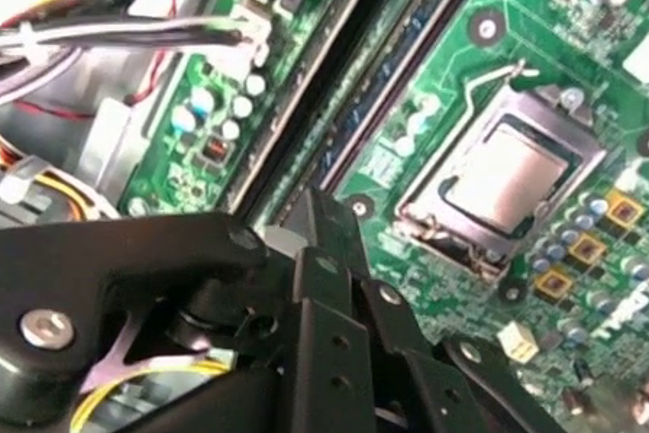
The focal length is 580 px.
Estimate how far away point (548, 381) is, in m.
0.26
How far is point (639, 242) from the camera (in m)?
0.22
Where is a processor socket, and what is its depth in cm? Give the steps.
Location: (490, 188)
Endpoints: (434, 250), (561, 109)
Size in the image = sqrt((561 - 434)**2 + (250 - 109)**2) = 190 px
True size ~ 6.6 cm
Distance = focal length * true size / size in the image = 580 * 6.6 / 190 = 20.1 cm
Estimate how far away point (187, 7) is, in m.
0.19
